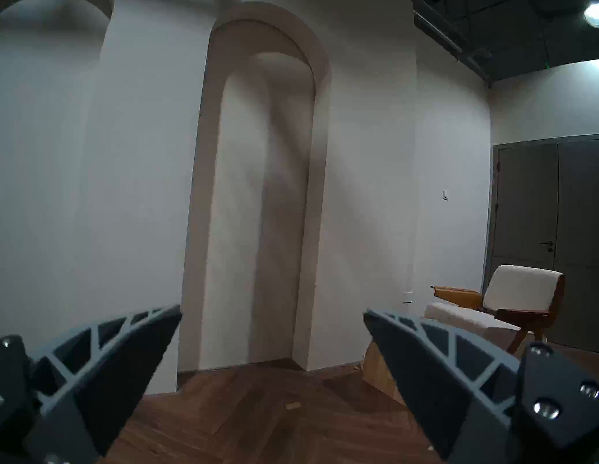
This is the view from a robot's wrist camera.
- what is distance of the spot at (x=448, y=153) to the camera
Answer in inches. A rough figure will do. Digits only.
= 114
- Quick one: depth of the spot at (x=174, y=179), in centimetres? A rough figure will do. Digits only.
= 126
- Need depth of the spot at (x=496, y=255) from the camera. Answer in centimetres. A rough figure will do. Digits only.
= 334
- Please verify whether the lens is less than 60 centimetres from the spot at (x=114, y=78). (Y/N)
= N
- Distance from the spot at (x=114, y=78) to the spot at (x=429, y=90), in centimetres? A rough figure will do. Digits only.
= 278
